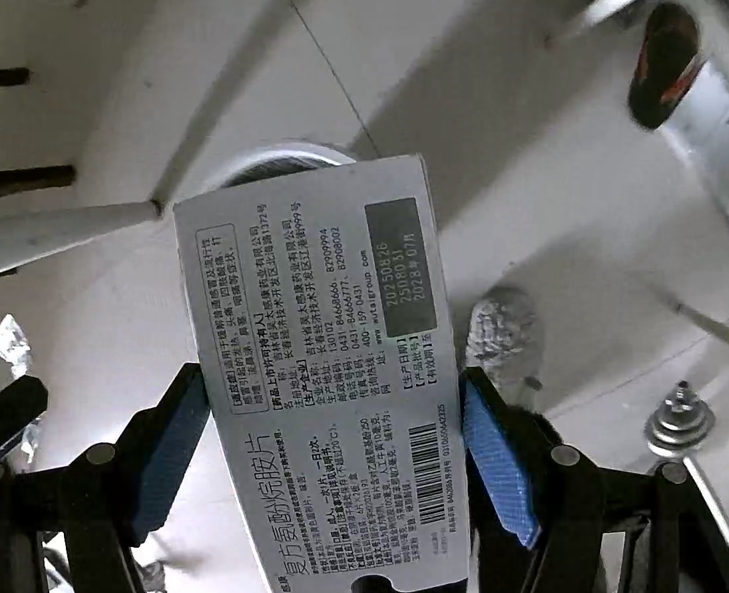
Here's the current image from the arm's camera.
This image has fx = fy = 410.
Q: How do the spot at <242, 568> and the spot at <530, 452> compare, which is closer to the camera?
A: spot at <530, 452>
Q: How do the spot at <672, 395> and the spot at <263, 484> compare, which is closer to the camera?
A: spot at <263, 484>
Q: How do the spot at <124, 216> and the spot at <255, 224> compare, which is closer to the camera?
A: spot at <255, 224>
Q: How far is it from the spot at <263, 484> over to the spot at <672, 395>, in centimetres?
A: 75.1
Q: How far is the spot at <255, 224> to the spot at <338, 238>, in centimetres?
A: 2.2
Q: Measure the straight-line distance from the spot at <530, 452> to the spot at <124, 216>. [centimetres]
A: 68.3
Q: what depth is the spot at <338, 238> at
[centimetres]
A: 10.8
